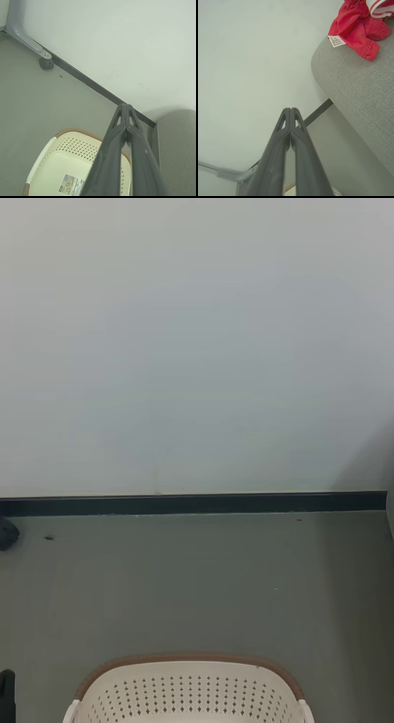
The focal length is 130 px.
Please determine how far apart the seat at x=188, y=157 and the basket at x=60, y=166 are. Reply in plain English.
Approximately 49.8 centimeters.
How far are the point at x=49, y=93 and the point at x=5, y=84 from each other? Reply in plain English.
About 15.7 centimeters apart.
In this image, is the point at x=49, y=93 over 100 centimeters away from the camera?
no
For this image, determine the depth of the seat at x=188, y=157. Reply in plain English.
It's 46.9 centimeters away.
Tell me how far into the scene the basket at x=60, y=166 sits, measured from the camera. Reply in plain English.
49.4 centimeters, roughly.
Which object, the point at x=110, y=21 or the point at x=100, y=56, has more distance to the camera? Reply in plain English.
The point at x=100, y=56 sits farther back.
Order the point at x=186, y=20 and the point at x=5, y=84 by distance to the camera: which is closest? Reply in plain English.
That's the point at x=186, y=20.
how far away is the point at x=23, y=133 from the camera in this shot
Reply in plain English.
50.0 centimeters from the camera.
